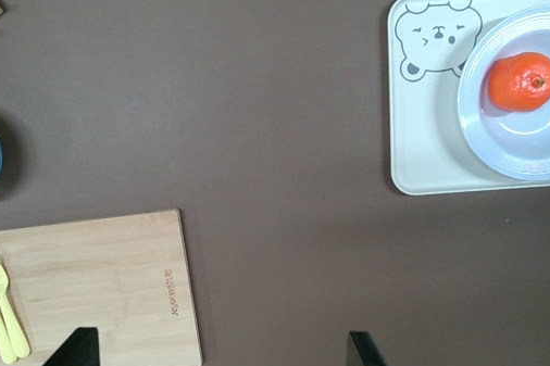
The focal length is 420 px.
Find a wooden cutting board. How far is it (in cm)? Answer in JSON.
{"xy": [104, 289], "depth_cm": 60.0}
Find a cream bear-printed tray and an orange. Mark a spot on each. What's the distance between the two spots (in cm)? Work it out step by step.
Cream bear-printed tray: at (421, 148), depth ≈ 57.9 cm
Orange: at (522, 84), depth ≈ 51.0 cm
Difference across the image ≈ 12.0 cm
Depth difference = 57.9 - 51.0 = 6.9 cm
Distance = √(difference across the image² + depth difference²) = √(12.0² + 6.9²) = 13.8 cm
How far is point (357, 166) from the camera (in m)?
0.586
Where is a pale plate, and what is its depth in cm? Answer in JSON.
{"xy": [540, 154], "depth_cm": 57.7}
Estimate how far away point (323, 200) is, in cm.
59.3
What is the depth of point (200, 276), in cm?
61.1
